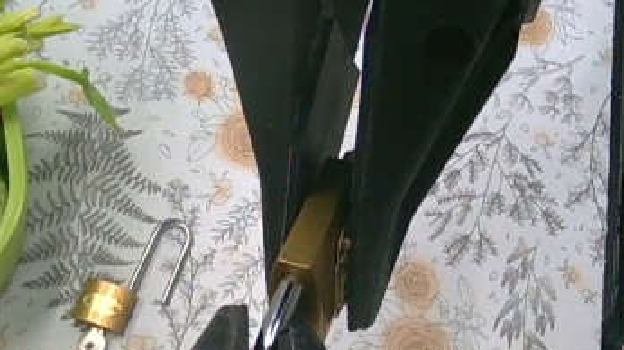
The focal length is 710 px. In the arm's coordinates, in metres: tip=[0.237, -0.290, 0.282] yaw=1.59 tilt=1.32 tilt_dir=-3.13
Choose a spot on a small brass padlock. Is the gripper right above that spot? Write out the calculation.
Small brass padlock: pixel (103, 307)
Going straight down, the gripper lands at: (266, 323)
Offset right in the image ≈ -0.087 m
Offset up in the image ≈ 0.089 m
Image right, in the arm's axes = (cos(yaw), sin(yaw)) = (cos(1.59), sin(1.59)) = (-0.019, 1.000)
Image up, in the arm's axes = (-sin(yaw), cos(yaw)) = (-1.000, -0.019)
Move = offset right × image right + offset up × image up = -0.087 × (-0.019, 1.000) + 0.089 × (-1.000, -0.019) = (-0.087, -0.089) m
New position = tip + move = (0.237, -0.290) + (-0.087, -0.089) = (0.150, -0.379) m
Length of the move = √((-0.087)² + (-0.089)²) = 0.124 m
Lined up (within 0.02 m)? 0.124 ≥ 0.02, so no
